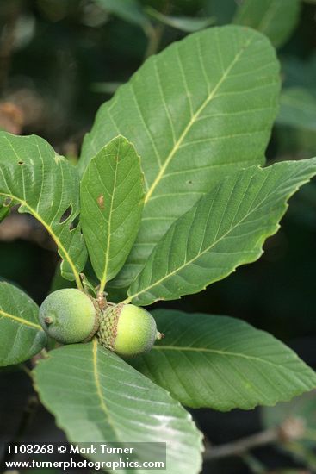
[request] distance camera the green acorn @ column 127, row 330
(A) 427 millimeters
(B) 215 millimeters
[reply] A
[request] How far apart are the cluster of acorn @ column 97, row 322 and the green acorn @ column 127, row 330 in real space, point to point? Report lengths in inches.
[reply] 0.6 inches.
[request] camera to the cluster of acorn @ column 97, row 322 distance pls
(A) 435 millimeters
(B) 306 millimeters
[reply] A
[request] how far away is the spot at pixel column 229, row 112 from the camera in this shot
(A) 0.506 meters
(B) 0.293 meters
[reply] A
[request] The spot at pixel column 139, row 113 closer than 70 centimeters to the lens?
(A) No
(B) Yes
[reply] B
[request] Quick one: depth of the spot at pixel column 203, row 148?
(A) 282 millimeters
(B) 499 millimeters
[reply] B
